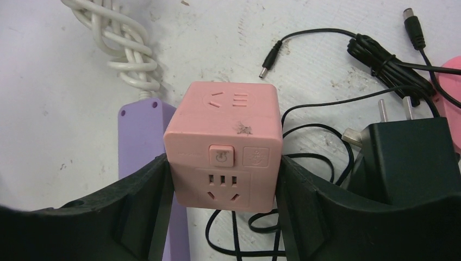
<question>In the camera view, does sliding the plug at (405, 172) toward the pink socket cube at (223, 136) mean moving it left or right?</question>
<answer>left</answer>
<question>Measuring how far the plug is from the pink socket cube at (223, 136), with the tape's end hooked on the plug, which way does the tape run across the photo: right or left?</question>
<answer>left</answer>
